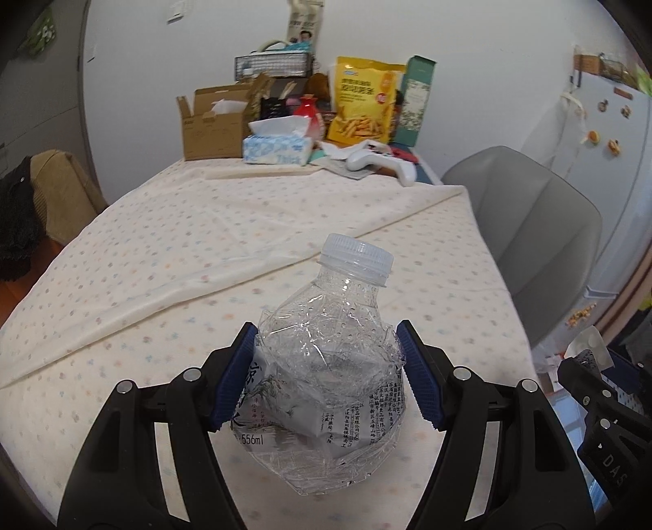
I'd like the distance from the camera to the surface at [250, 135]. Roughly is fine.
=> Approx. 522 millimeters.
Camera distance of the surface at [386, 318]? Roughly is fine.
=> Approx. 237 millimeters.
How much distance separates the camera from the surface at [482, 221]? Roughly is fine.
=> Approx. 564 millimeters.
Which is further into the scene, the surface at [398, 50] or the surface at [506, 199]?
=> The surface at [398, 50].
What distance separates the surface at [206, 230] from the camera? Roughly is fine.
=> Approx. 312 millimeters.
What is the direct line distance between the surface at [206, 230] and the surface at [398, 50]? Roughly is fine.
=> Approx. 905 millimeters.
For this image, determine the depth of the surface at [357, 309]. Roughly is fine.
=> Approx. 105 millimeters.
